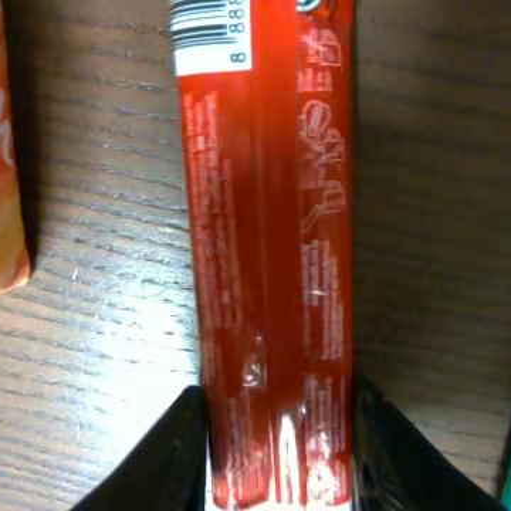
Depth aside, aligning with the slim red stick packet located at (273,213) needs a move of 0 cm to the right and 5 cm up.
